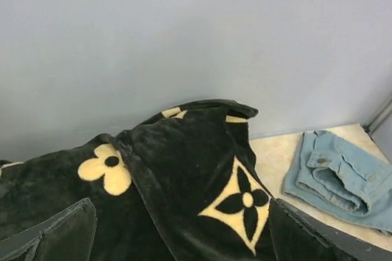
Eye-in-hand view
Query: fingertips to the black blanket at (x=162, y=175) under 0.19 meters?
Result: No
